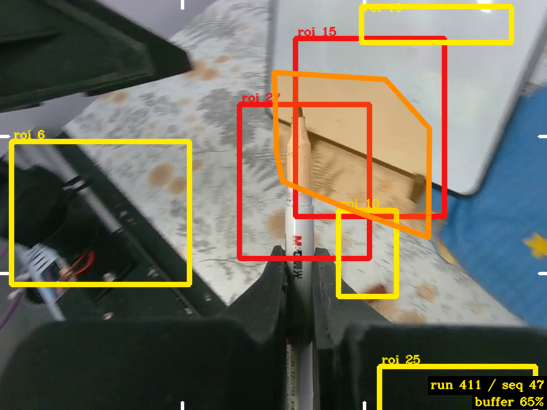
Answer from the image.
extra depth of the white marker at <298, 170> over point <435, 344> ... 3.5 inches
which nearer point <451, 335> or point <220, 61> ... point <451, 335>
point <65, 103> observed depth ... 28.2 inches
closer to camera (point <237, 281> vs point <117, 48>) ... point <117, 48>
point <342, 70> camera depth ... 16.2 inches
